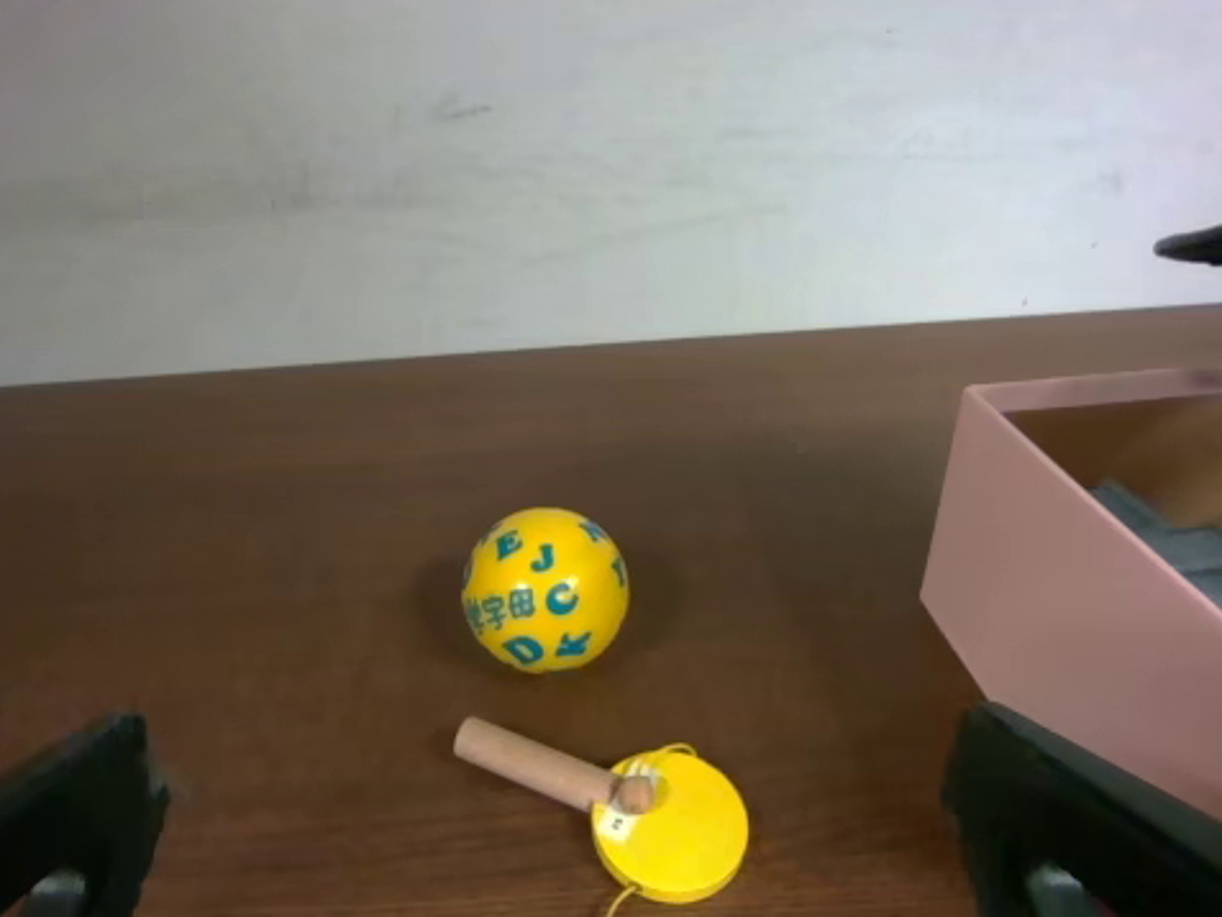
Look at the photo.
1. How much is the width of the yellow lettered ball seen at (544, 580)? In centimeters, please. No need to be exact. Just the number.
7
